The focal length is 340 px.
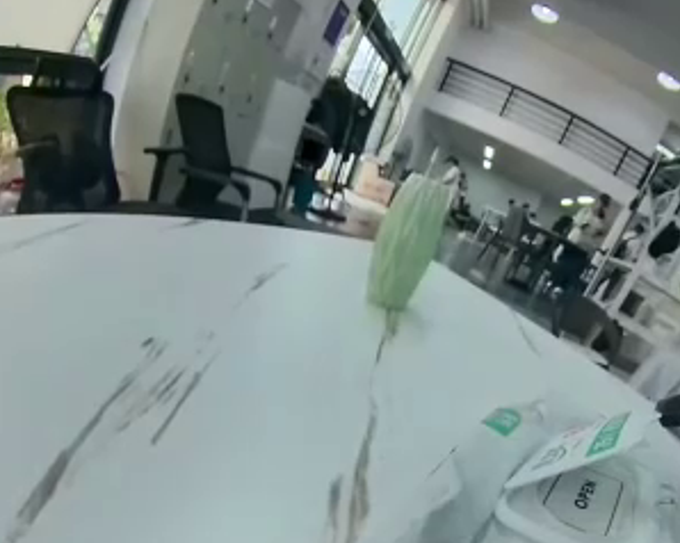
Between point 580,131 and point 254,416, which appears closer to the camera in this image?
point 254,416

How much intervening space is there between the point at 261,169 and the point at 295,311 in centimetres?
292.3

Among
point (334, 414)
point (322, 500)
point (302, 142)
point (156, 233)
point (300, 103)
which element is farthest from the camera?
point (302, 142)

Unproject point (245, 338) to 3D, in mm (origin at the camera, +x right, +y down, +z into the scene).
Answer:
(-61, 40, 226)

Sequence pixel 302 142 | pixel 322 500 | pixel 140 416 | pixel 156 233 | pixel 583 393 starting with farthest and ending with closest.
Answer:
pixel 302 142
pixel 156 233
pixel 583 393
pixel 140 416
pixel 322 500

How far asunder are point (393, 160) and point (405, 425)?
20.199 feet

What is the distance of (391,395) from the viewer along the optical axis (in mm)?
200

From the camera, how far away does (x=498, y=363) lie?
29.1 centimetres

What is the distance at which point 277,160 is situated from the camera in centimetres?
315.1

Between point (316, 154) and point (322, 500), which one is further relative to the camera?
point (316, 154)

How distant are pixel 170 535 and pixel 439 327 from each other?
29.1 cm

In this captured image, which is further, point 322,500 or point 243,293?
point 243,293

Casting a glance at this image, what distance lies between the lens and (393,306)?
0.34 m

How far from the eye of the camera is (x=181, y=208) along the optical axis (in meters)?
1.78

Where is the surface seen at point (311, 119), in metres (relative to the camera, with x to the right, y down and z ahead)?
(-0.366, -1.693, 4.116)

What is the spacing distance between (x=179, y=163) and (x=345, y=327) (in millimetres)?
1724

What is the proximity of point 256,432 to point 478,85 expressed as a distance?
6.30 metres

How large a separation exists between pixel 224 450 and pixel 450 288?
43.6cm

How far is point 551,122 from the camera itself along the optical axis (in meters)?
4.87

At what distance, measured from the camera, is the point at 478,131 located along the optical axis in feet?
17.31

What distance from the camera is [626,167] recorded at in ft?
14.64

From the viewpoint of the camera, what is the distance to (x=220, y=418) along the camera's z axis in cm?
15.3

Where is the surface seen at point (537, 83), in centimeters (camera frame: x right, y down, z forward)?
(280.4, -321.2, 495.1)
